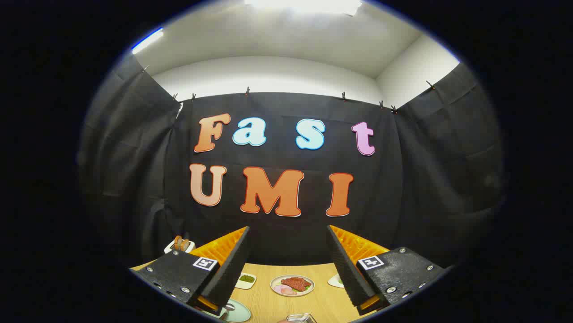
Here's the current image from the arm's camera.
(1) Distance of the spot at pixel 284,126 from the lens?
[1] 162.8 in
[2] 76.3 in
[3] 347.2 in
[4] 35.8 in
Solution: 4
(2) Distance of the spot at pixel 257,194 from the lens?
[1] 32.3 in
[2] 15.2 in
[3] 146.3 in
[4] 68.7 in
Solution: 1
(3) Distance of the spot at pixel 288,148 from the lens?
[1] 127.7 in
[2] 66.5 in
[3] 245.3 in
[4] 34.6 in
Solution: 4
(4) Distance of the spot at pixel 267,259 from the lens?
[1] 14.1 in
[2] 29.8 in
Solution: 2
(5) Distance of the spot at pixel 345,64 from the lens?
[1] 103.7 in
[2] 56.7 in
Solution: 2
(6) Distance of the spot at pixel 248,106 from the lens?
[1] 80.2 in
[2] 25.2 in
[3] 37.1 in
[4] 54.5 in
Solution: 3
